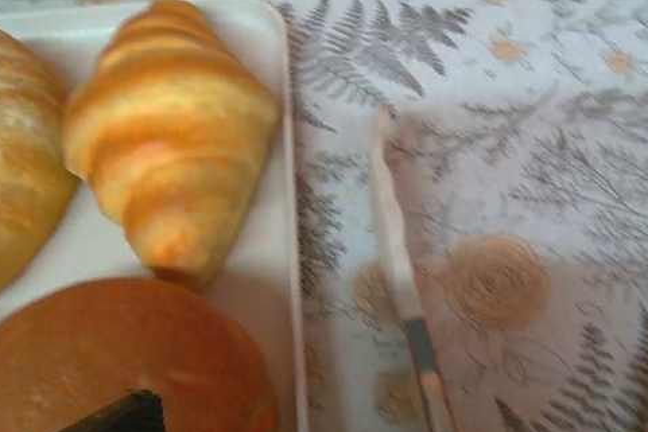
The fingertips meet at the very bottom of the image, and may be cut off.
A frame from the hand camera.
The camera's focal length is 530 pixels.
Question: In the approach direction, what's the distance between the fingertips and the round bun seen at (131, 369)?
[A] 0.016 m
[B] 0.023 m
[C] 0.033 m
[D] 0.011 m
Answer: [C] 0.033 m

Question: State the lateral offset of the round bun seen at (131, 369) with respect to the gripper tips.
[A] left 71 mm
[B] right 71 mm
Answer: [A] left 71 mm

